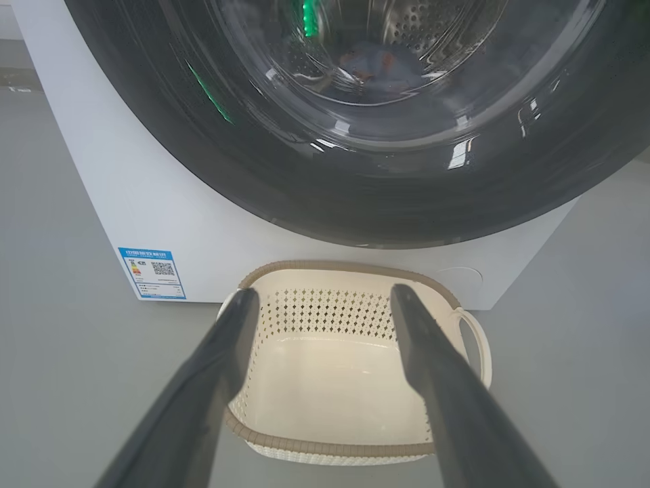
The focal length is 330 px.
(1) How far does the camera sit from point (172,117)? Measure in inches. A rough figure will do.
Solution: ~11 in
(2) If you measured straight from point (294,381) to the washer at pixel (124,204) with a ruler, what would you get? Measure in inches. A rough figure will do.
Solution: ~12 in
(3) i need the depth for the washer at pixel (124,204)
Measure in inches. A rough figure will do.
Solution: ~15 in
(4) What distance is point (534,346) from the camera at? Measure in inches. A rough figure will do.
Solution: ~21 in
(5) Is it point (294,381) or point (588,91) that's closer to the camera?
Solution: Point (588,91)
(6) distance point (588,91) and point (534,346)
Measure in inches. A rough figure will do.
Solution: ~17 in
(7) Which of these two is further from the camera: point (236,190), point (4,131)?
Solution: Point (4,131)
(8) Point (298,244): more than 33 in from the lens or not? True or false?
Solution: False
